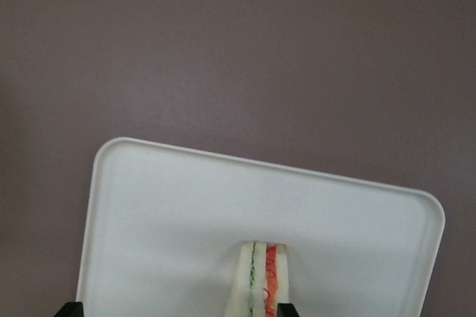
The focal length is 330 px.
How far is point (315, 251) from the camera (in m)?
0.36
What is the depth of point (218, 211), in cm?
36.3
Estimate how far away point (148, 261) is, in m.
0.37
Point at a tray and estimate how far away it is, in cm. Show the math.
Position in the image: (174, 211)
Opposite edges: (83, 247), (421, 308)
Size in the image = sqrt((421 - 83)^2 + (308 - 247)^2) = 343 px
Physical size: about 38.4 cm
Distance from the camera = focal length * physical size / size in the image = 330 * 38.4 / 343 = 36.9 cm
